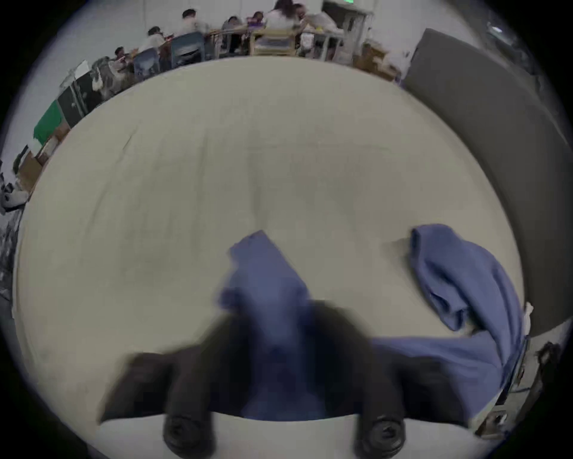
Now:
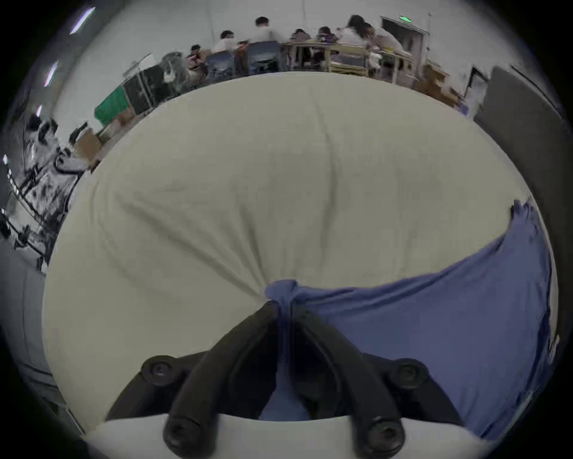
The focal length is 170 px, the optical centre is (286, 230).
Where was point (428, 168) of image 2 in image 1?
[215, 139]
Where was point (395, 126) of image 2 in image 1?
[218, 100]
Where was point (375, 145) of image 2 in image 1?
[160, 137]
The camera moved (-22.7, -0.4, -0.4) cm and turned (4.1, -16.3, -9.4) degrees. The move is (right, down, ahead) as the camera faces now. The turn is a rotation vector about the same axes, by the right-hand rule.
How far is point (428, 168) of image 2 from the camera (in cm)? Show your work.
Match in image 1: (215, 139)
Lens distortion: too large to triangulate
Estimated depth ≈ 18.6 cm
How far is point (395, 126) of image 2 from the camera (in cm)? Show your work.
Match in image 1: (218, 100)
Lens distortion: too large to triangulate
Estimated depth ≈ 25.1 cm
